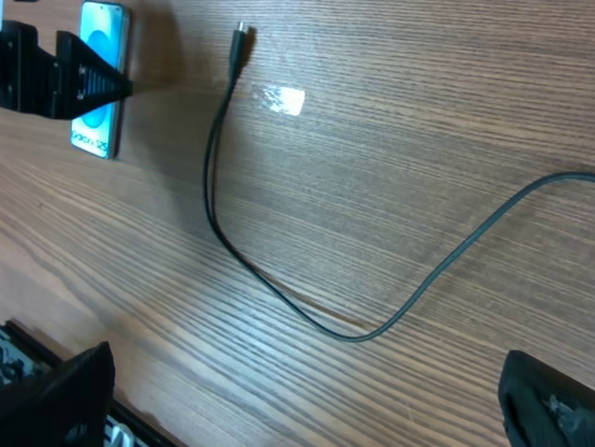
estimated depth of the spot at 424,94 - 24.9 centimeters
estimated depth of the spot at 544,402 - 7.6 centimeters
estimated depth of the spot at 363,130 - 27.2 centimeters
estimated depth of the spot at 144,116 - 38.2 centimeters
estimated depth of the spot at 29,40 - 29.3 centimeters
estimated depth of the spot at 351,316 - 29.4 centimeters
